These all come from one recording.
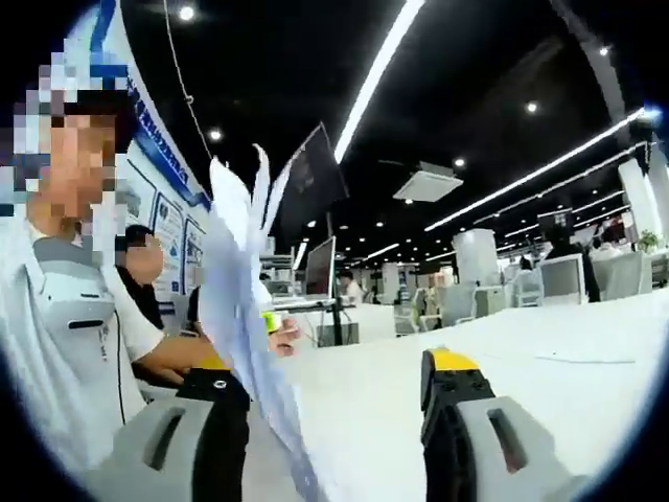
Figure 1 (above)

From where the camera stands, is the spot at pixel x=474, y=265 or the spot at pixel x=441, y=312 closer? In the comparison between the spot at pixel x=474, y=265 and the spot at pixel x=441, y=312, the closer to the camera is the spot at pixel x=441, y=312.
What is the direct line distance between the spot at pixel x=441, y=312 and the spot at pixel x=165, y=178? The distance separating the spot at pixel x=441, y=312 and the spot at pixel x=165, y=178 is roughly 3.43 m.
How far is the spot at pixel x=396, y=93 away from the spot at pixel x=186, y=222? The spot at pixel x=396, y=93 and the spot at pixel x=186, y=222 are 2.94 m apart.
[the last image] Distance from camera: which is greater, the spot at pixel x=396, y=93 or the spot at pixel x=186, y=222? Between the spot at pixel x=396, y=93 and the spot at pixel x=186, y=222, the one lying at greater depth is the spot at pixel x=186, y=222.
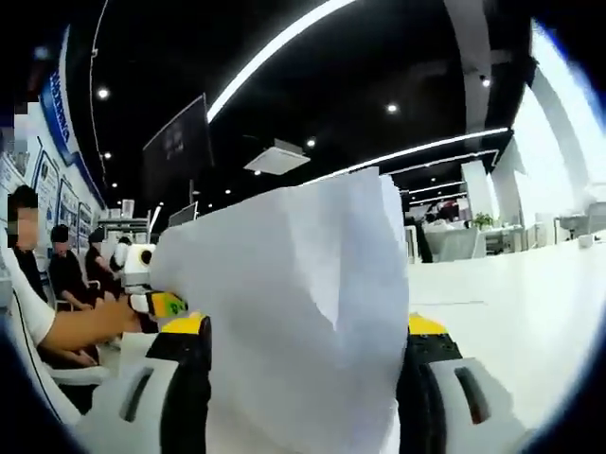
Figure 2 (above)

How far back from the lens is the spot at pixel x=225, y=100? Looking through the camera, the spot at pixel x=225, y=100 is about 1.76 m away.
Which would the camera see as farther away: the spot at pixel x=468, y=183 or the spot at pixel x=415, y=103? Comparing how far the spot at pixel x=468, y=183 and the spot at pixel x=415, y=103 are from the camera, the farther is the spot at pixel x=468, y=183.
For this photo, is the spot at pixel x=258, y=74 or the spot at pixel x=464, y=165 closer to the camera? Between the spot at pixel x=258, y=74 and the spot at pixel x=464, y=165, the one that comes first in depth is the spot at pixel x=258, y=74.
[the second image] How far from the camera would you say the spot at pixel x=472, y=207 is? The estimated depth of the spot at pixel x=472, y=207 from the camera is 3.87 m.
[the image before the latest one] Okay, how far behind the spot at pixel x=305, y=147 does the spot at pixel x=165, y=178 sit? The front-to-back separation from the spot at pixel x=305, y=147 back to the spot at pixel x=165, y=178 is 0.81 m.
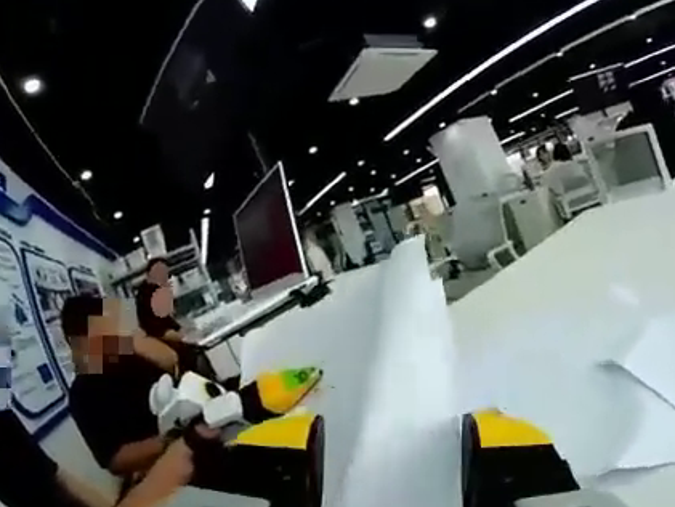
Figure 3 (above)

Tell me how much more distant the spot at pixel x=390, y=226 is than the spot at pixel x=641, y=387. How much farther the spot at pixel x=390, y=226 is than the spot at pixel x=641, y=387 from the camera: 5.04 m.
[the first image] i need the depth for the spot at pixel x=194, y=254 The distance from the camera to the spot at pixel x=194, y=254 is 2.61 m.
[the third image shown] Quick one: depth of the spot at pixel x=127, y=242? Along the camera's viewing axis, the spot at pixel x=127, y=242 is 4.73 m out.
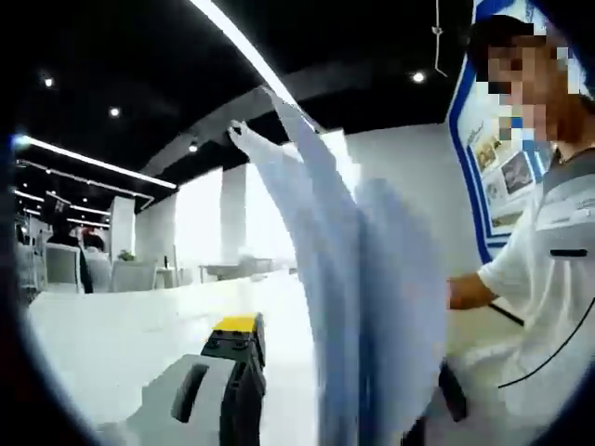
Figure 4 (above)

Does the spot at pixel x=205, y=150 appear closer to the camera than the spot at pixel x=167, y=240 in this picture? yes
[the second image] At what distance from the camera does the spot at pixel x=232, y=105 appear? The spot at pixel x=232, y=105 lies at roughly 2.26 m from the camera.
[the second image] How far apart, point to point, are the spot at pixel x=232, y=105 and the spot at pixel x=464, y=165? The direct distance between the spot at pixel x=232, y=105 and the spot at pixel x=464, y=165 works out to 5.68 m.
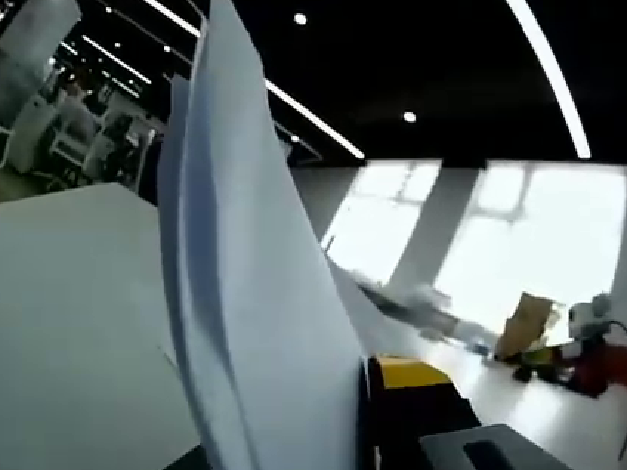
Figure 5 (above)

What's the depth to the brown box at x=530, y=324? The brown box at x=530, y=324 appears at a camera distance of 1.38 m.
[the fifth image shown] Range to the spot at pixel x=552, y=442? Looking through the camera, the spot at pixel x=552, y=442 is about 0.28 m away.
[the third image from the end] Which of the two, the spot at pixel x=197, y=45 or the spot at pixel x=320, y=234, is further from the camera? Of the spot at pixel x=197, y=45 and the spot at pixel x=320, y=234, the one farther from the camera is the spot at pixel x=320, y=234.
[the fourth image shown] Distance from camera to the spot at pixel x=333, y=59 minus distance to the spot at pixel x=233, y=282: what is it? The difference in camera distance, the spot at pixel x=333, y=59 minus the spot at pixel x=233, y=282, is 0.30 m.
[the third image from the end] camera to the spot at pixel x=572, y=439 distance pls Relative to the camera, the spot at pixel x=572, y=439 sits at a depth of 0.16 m.
